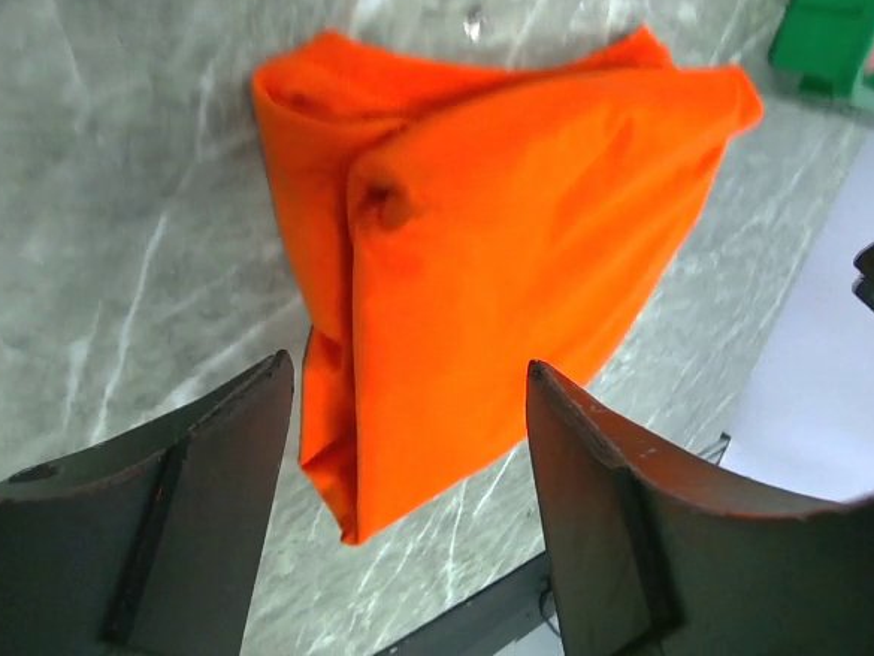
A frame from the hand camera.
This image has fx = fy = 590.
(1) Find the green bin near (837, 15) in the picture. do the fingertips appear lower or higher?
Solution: Lower
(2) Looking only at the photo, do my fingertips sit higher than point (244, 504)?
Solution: Yes
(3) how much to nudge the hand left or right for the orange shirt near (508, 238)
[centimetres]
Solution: 3.6 centimetres right
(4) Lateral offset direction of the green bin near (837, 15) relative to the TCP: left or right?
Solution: Right
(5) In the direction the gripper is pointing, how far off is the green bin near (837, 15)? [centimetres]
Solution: 29.3 centimetres
